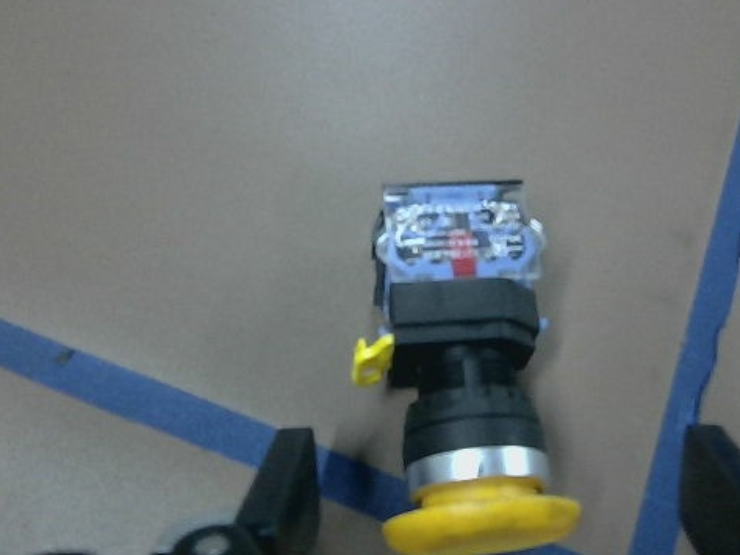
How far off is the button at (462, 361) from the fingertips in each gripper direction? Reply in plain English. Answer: 0.8 cm to the left, 2.4 cm up and 0.7 cm back, relative to the hand.
